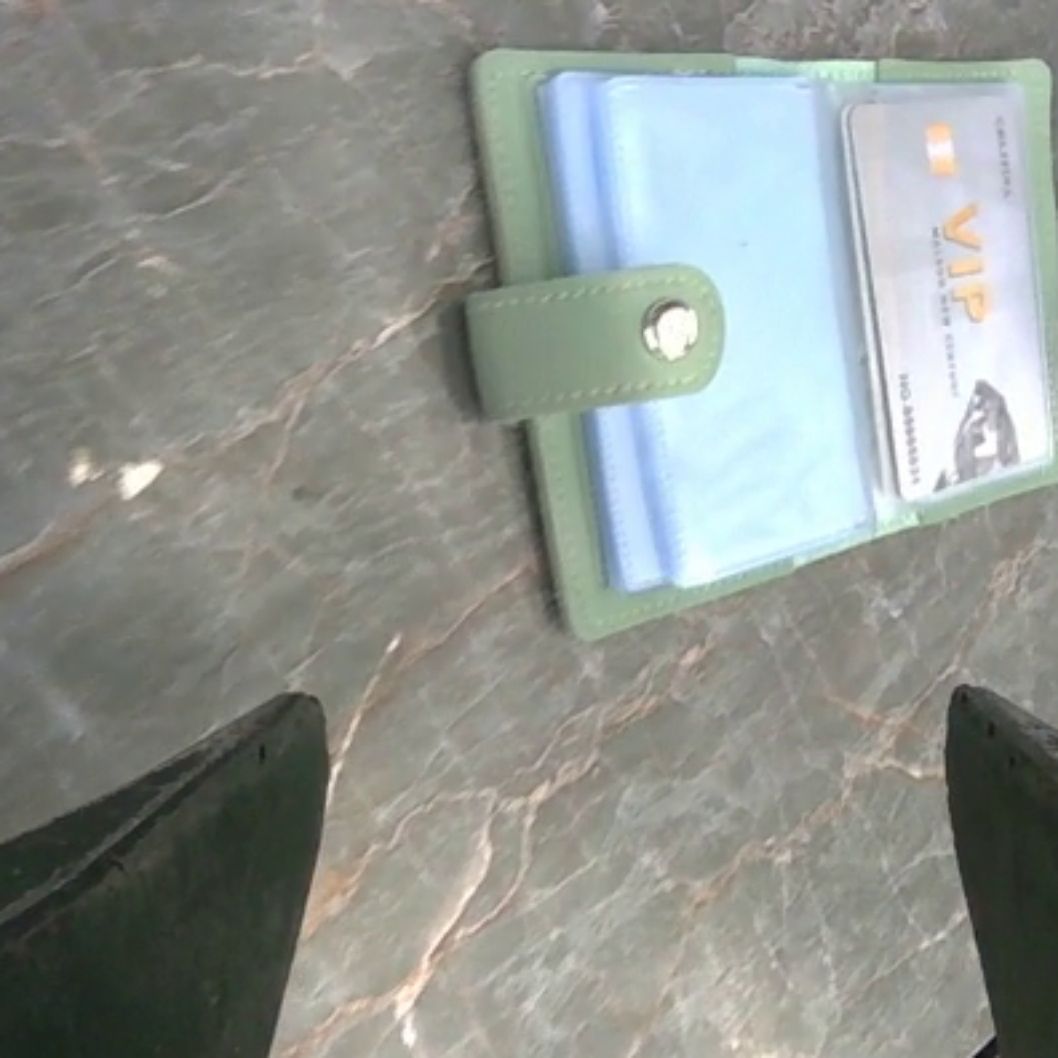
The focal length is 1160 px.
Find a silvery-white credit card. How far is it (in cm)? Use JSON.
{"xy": [939, 169], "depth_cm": 25.7}
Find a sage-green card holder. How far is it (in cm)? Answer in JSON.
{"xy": [607, 337], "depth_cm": 18.9}
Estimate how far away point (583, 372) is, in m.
0.19
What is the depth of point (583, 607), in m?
0.21
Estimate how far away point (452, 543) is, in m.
0.20
